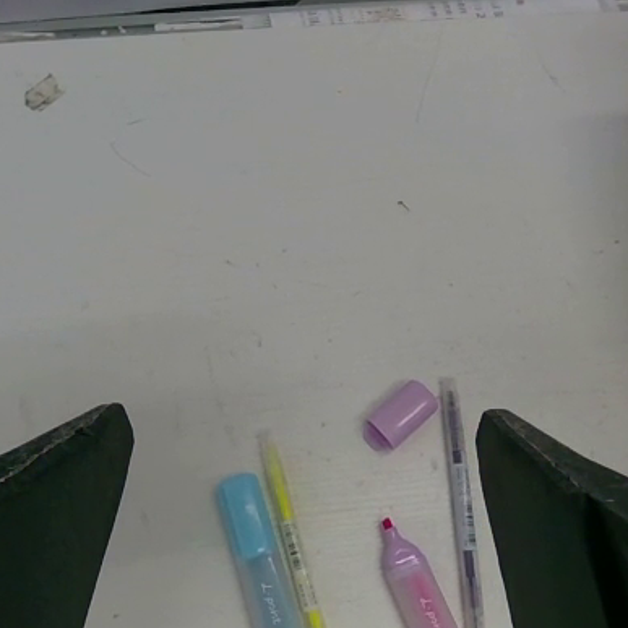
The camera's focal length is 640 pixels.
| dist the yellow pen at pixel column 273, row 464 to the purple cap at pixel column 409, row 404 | 8.6 cm. |
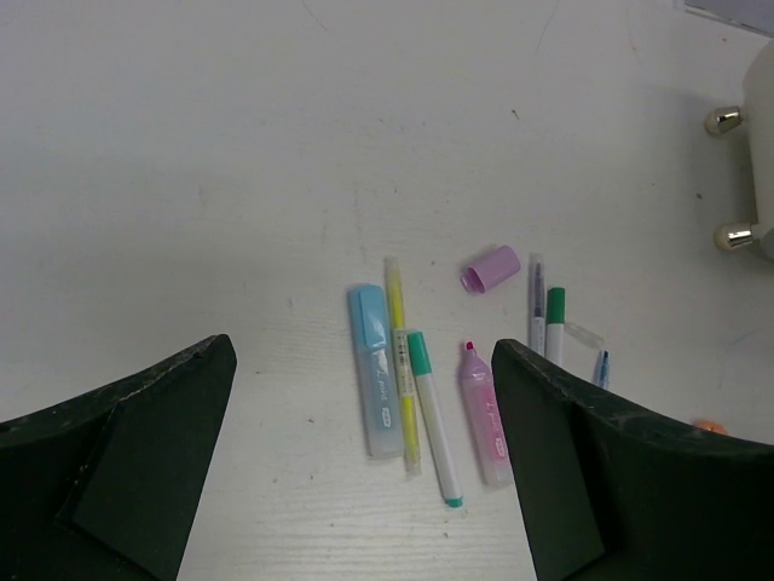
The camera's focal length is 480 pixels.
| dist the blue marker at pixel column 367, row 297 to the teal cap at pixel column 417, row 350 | 5.3 cm. |
